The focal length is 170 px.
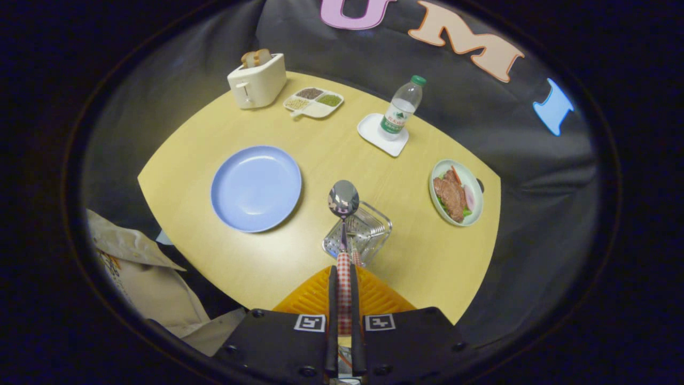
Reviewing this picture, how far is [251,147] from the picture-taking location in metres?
0.353

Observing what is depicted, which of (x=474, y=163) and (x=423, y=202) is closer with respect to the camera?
(x=423, y=202)

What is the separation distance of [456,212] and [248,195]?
49.0 cm

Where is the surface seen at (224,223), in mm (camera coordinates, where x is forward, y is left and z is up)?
(295, 246, -56)

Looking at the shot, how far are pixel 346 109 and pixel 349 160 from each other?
0.734 feet

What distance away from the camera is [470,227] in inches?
15.55

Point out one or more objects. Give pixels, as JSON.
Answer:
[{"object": "spoon", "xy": [343, 199]}]

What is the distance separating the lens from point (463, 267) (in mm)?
358

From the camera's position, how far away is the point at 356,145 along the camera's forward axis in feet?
1.439

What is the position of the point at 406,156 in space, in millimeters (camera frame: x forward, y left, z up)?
(444, -167, 133)

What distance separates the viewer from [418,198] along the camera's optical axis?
40.8 cm

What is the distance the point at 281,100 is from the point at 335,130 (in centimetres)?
24.9

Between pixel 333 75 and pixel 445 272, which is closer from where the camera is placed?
pixel 445 272

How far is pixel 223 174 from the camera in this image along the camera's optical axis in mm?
338

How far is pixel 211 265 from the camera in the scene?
0.936ft

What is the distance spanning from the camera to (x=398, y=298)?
8.9cm

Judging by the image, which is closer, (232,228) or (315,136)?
(232,228)

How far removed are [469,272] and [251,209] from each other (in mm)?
589
